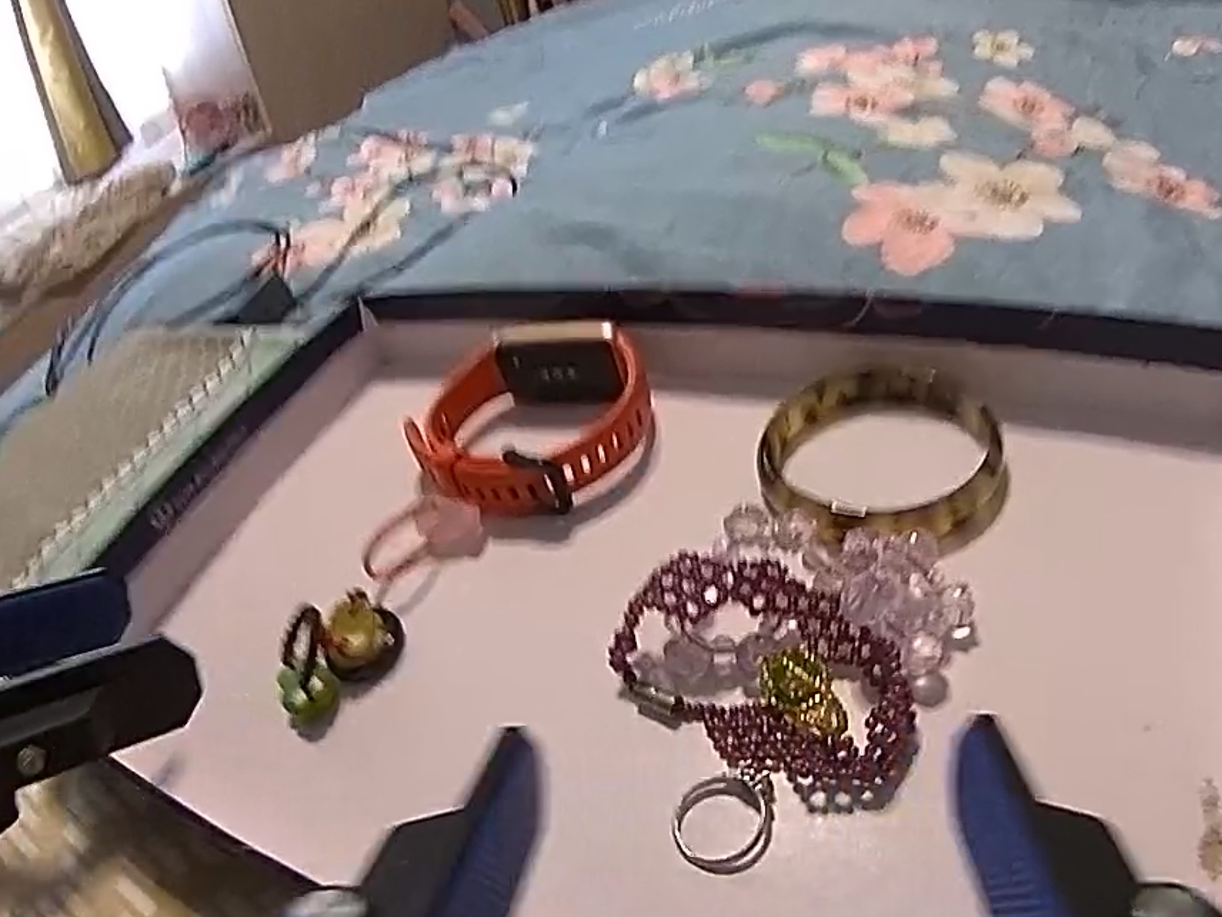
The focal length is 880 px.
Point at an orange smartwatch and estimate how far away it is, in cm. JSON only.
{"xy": [536, 366], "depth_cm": 25.5}
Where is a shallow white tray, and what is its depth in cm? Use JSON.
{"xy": [1147, 649], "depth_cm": 16.9}
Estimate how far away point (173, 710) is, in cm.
13.9
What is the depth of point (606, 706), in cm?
18.2
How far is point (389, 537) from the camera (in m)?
0.234
